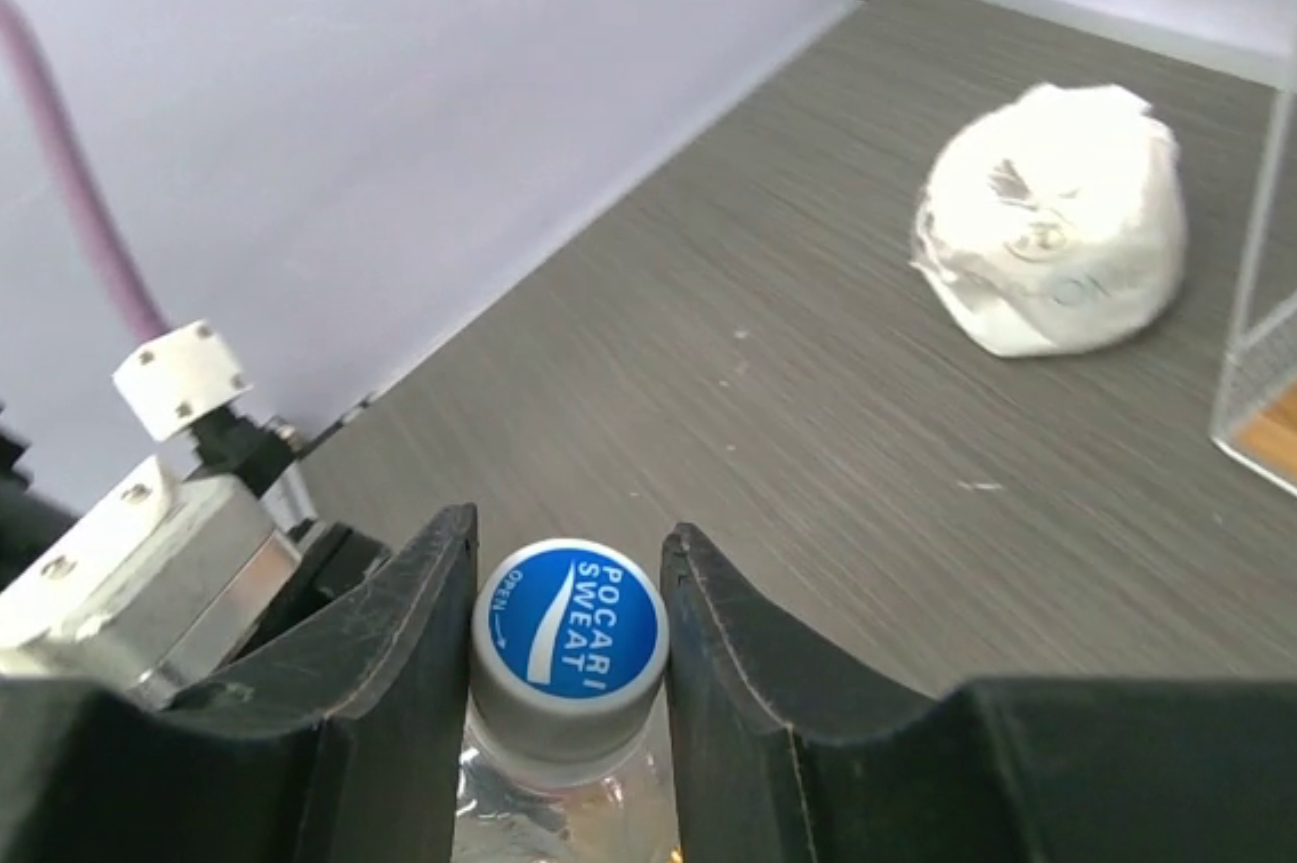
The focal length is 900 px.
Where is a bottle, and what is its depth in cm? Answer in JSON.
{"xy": [574, 688], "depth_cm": 12.2}
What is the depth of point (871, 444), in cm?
55.6
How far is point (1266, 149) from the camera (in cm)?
54.5
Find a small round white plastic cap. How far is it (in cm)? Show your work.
Position in the image: (569, 622)
Endpoints: (566, 763), (574, 540)
Apparent size = √((574 − 566)² + (763 − 540)²) = 223 px
Real size ≈ 3.2 cm
Depth = focal length × real size / apparent size = 900 × 3.2 / 223 = 12.9 cm
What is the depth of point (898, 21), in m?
0.762
